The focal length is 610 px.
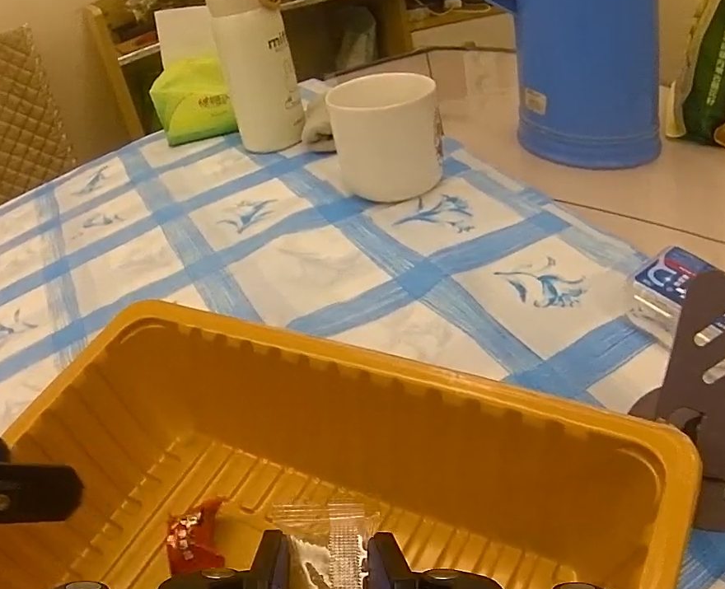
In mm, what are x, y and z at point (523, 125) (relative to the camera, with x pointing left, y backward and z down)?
(-142, -521, -153)

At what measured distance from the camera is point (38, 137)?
3.830 ft

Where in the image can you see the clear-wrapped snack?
(329, 555)

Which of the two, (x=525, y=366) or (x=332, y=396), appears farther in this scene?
(x=525, y=366)

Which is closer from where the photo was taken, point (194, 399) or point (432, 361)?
point (194, 399)

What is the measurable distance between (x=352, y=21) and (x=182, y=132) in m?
0.781

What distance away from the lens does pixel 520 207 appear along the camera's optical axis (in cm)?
44.7

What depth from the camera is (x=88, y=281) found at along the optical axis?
467 mm

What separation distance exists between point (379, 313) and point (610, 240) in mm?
167

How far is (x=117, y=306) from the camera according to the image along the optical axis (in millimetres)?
427

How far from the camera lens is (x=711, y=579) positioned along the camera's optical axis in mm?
202

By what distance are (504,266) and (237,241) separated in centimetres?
20.3

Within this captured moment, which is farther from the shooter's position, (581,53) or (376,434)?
(581,53)

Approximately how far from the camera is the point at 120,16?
3.768 ft

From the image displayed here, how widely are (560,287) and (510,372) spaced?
0.263 feet

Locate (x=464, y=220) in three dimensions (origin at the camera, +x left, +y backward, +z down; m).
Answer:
(-0.073, -0.440, -0.054)

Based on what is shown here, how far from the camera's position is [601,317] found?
33.8cm

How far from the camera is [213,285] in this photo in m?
0.425
